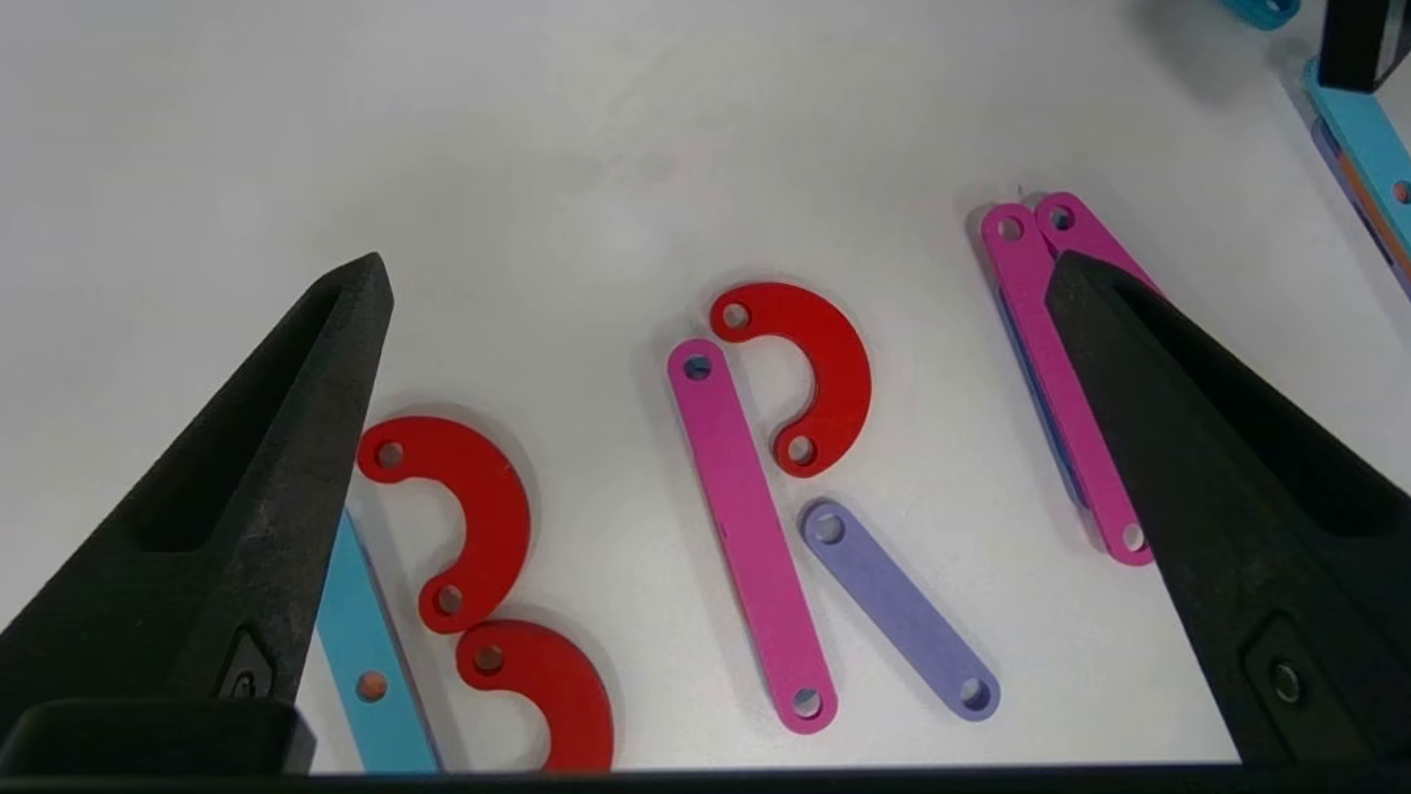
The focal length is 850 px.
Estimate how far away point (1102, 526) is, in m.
0.283
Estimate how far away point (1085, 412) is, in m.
0.289
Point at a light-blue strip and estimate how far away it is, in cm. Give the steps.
Pixel: (355, 627)
Edge pixels: (330, 664), (396, 641)
Apparent span = sqrt((396 - 330)^2 + (664 - 641)^2) = 70 px
Physical span ≈ 2.1 cm
Distance = focal length * physical span / apparent span = 850 * 2.1 / 70 = 25.5 cm
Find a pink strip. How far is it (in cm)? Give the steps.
Pixel: (705, 395)
Edge pixels: (687, 341), (814, 731)
Apparent span = sqrt((814 - 687)^2 + (731 - 341)^2) = 410 px
Physical span ≈ 13.1 cm
Distance = focal length * physical span / apparent span = 850 * 13.1 / 410 = 27.2 cm
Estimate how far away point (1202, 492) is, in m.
0.087
